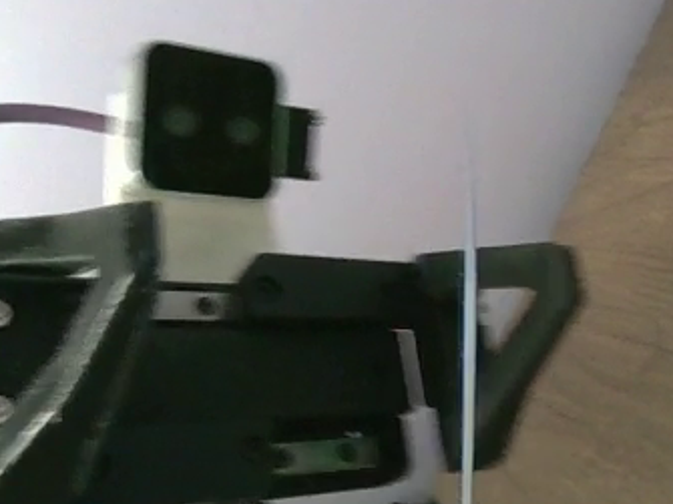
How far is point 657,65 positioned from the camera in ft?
2.085

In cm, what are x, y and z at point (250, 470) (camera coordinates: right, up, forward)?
(-2.1, -5.5, 19.9)

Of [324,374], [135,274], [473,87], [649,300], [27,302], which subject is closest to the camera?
[135,274]

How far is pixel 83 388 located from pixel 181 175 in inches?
3.65

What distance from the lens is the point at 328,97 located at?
0.716 m

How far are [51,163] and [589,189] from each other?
446 millimetres

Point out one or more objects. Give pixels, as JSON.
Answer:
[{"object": "card", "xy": [469, 350]}]

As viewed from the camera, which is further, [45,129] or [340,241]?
[340,241]

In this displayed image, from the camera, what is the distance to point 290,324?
0.717 feet

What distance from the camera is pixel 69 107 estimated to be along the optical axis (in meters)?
0.685

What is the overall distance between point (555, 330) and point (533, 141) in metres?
0.594

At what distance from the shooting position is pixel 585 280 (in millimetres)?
583

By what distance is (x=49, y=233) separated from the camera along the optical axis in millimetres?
164

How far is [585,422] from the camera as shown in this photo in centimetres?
49.1

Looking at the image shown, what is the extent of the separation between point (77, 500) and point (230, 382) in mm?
46

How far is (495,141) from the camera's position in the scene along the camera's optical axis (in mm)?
738

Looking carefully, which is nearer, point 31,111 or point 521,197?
point 31,111

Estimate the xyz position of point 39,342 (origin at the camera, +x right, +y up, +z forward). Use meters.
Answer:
(-0.064, -0.020, 0.179)
